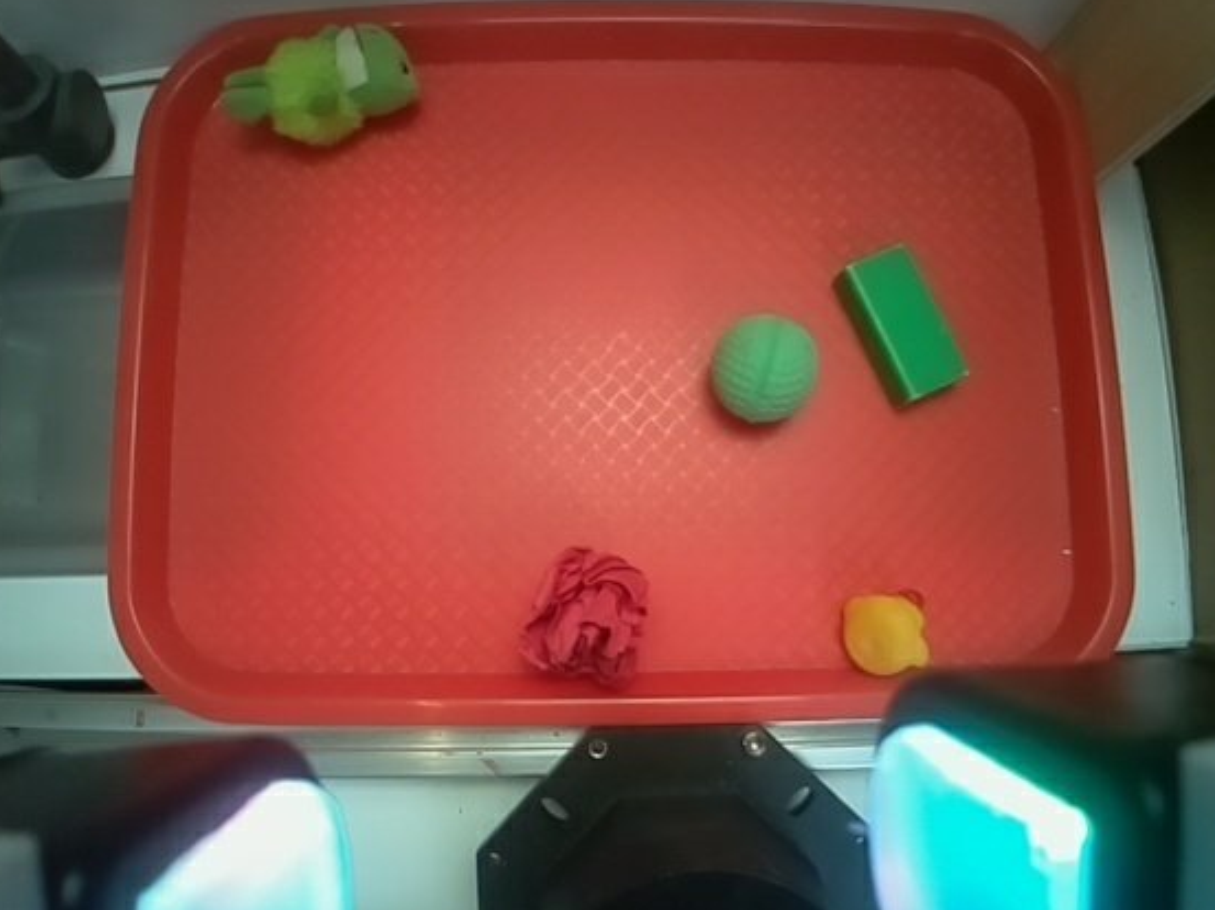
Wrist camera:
**Question:** For someone facing the camera, would it be right to tell them the yellow duck is on their right compared to the green plush toy?
**Answer:** no

**Question:** If the photo were read like a map with north at the top, which of the green plush toy or the yellow duck would be further north?
**Answer:** the green plush toy

**Question:** Is the yellow duck's pixel x-coordinate greater than half the image width?
**Answer:** yes

**Question:** A lid slides in horizontally and hides the teal knitted ball only after hiding the green plush toy. From which side of the image does it enter: left or right?
**Answer:** left

